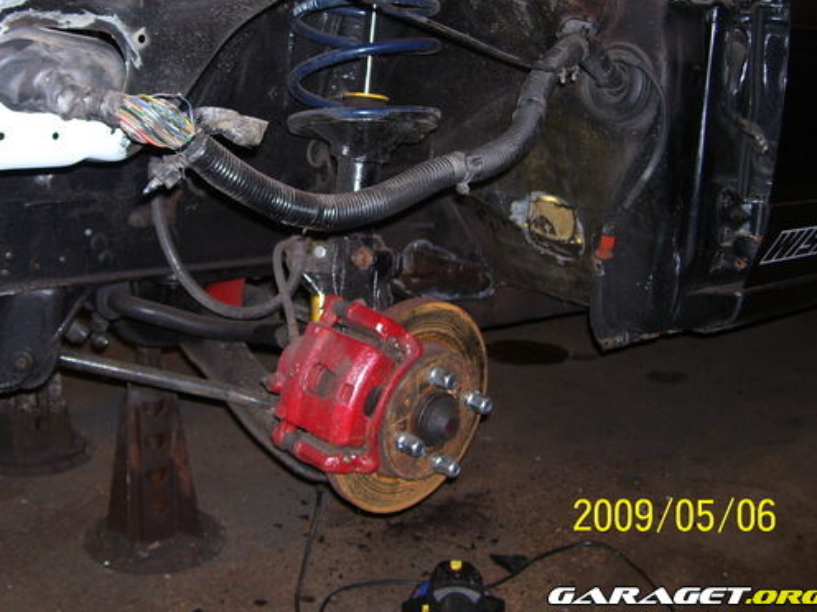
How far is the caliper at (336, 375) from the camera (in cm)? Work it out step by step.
Opposite edges: (368, 307), (307, 465)
Physical size ≈ 19.1 cm
Size in the image = √((368 - 307)² + (465 - 307)²) = 169 px
Focal length ≈ 1130 px
Distance from the camera = focal length · physical size / size in the image = 1130 · 19.1 / 169 = 127.7 cm
